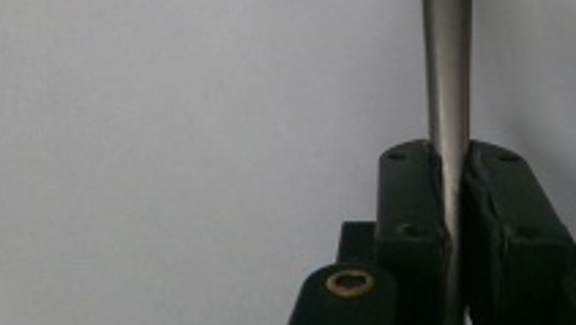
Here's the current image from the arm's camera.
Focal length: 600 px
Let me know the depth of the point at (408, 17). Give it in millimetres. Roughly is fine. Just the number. 128
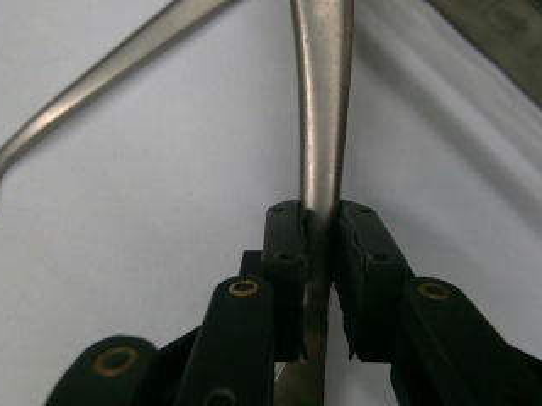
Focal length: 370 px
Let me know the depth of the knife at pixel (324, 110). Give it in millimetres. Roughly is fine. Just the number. 83
